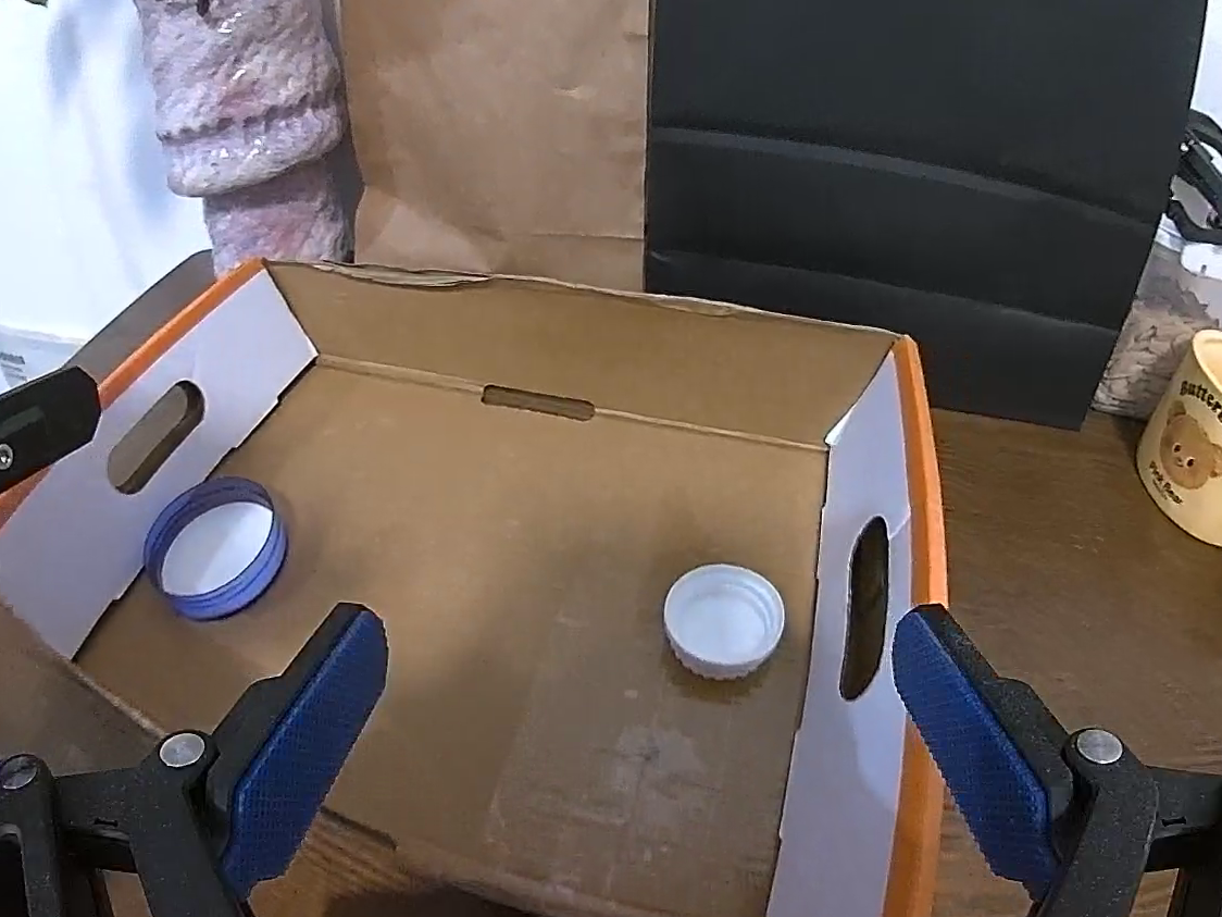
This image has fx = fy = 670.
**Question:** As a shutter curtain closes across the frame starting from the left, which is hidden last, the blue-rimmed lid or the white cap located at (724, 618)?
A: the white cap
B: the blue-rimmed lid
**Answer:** A

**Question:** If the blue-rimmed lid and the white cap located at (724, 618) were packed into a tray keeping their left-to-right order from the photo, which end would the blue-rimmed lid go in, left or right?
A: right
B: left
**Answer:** B

